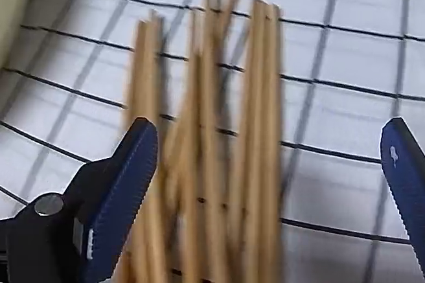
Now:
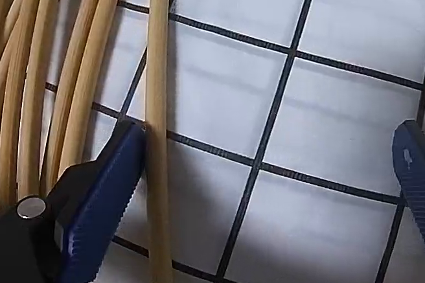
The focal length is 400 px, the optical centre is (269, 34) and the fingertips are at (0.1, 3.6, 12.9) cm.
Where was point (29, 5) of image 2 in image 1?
[190, 144]
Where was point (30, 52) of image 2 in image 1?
[201, 180]
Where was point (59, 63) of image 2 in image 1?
[225, 187]
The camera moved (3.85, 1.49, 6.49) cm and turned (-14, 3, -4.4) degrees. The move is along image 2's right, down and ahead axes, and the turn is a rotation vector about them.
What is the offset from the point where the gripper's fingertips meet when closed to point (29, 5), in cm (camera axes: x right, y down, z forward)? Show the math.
In image 1: (190, 144)
Lens distortion: too large to triangulate
Depth by eye ≈ 13.4 cm
Right of the camera ≈ -9.3 cm
Down from the camera ≈ -1.1 cm
From the fingertips = (right, down, depth) - fingertips = (-9.3, -1.1, 13.4) - (0.1, 3.6, 12.9) = (-9.4, -4.7, 0.5) cm
Between the fingers? no
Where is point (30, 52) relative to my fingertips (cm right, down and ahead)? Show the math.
In image 1: (201, 180)
Lens distortion: too large to triangulate
Depth by eye ≈ 12.7 cm
Right of the camera ≈ -8.7 cm
Down from the camera ≈ 0.6 cm
From the fingertips = (right, down, depth) - fingertips = (-8.7, 0.6, 12.7) - (0.1, 3.6, 12.9) = (-8.8, -3.0, -0.2) cm
Between the fingers? no
